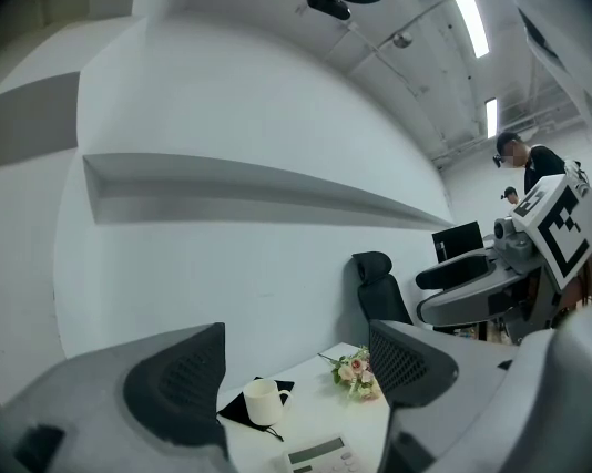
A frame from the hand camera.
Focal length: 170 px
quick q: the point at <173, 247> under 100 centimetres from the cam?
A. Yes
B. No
A.
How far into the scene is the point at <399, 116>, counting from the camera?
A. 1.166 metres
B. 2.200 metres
B.
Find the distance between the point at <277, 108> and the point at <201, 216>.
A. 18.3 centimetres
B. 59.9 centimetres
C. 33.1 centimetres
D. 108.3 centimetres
B.
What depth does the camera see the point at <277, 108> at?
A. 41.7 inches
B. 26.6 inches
B.
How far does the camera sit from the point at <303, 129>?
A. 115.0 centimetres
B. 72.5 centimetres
B.
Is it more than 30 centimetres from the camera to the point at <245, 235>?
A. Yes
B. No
A.
